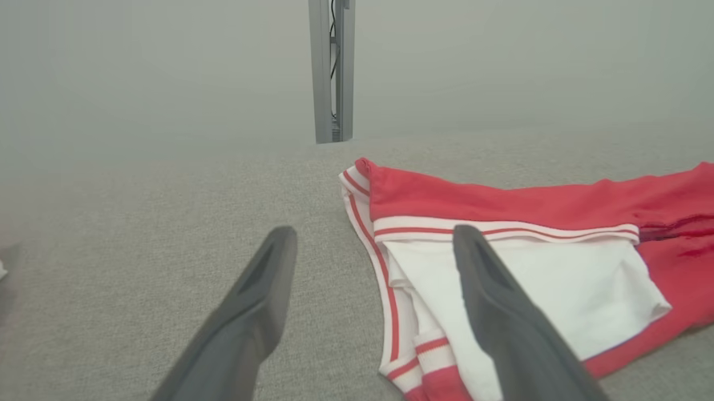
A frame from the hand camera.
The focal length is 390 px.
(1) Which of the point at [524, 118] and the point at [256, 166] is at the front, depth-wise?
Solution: The point at [256, 166].
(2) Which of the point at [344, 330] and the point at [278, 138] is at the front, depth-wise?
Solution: The point at [344, 330].
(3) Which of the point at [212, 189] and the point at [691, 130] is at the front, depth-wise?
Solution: The point at [212, 189].
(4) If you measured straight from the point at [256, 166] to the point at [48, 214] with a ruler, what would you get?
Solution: 0.162 m.
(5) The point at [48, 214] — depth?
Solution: 0.307 m.
